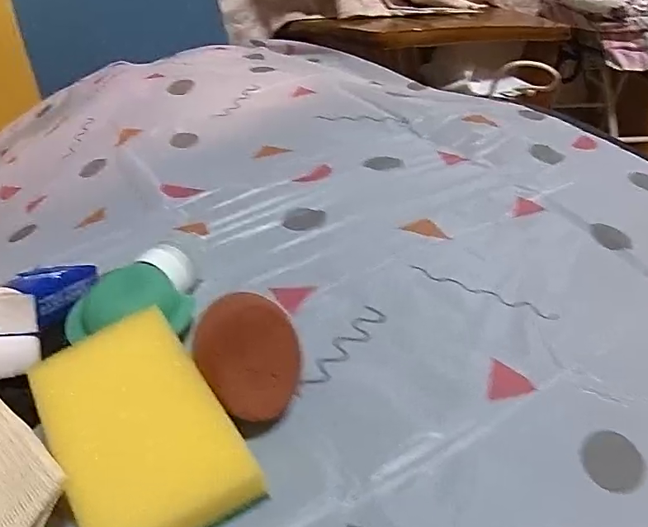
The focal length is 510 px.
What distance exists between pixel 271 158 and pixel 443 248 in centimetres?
19.7

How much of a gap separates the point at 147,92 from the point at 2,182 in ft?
0.681

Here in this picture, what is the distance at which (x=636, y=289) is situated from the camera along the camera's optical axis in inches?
10.79

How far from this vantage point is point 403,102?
51.0 cm

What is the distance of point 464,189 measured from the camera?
1.241ft

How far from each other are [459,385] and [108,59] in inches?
36.04

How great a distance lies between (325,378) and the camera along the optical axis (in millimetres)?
235

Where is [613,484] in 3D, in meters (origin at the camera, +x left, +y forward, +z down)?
(-0.123, 0.172, 0.083)

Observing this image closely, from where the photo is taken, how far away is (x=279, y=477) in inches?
7.56

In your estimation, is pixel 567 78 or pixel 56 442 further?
pixel 567 78

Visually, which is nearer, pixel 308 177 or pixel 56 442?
pixel 56 442

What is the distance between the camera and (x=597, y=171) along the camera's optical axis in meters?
0.405

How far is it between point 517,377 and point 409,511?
0.089m

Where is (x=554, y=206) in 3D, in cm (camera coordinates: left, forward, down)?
(-17.1, 35.3, -5.0)

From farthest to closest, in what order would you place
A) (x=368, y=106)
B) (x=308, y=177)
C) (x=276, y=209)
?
(x=368, y=106) → (x=308, y=177) → (x=276, y=209)

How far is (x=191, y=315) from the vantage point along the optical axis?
269 millimetres

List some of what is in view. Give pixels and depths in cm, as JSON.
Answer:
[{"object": "sponge", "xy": [144, 437], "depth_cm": 17.4}, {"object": "table", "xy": [457, 346], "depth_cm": 24.6}]

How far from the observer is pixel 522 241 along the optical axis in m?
0.318
